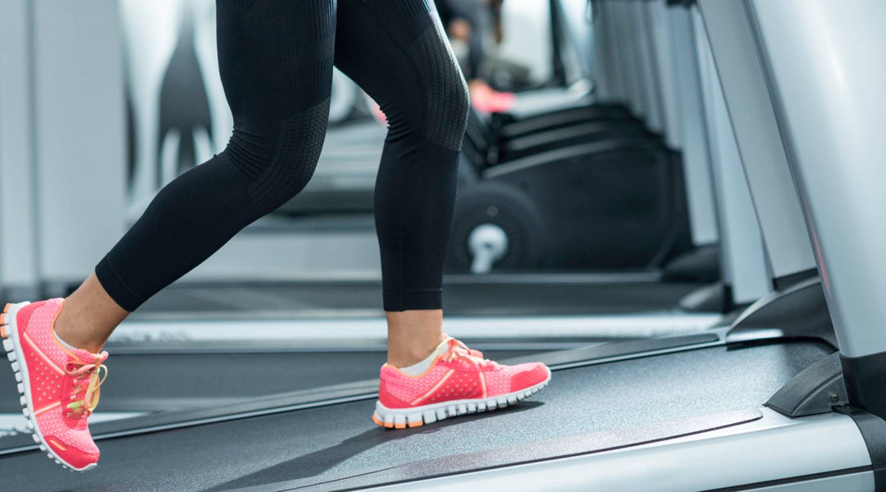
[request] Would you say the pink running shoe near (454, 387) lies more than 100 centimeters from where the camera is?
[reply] Yes
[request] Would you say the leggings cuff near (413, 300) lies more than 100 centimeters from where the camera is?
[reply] Yes
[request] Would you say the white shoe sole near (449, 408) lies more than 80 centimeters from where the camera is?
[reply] Yes
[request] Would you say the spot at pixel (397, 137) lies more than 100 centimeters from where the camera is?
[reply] Yes
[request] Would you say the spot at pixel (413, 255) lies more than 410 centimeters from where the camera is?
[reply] No
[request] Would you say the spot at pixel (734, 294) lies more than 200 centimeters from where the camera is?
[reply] Yes
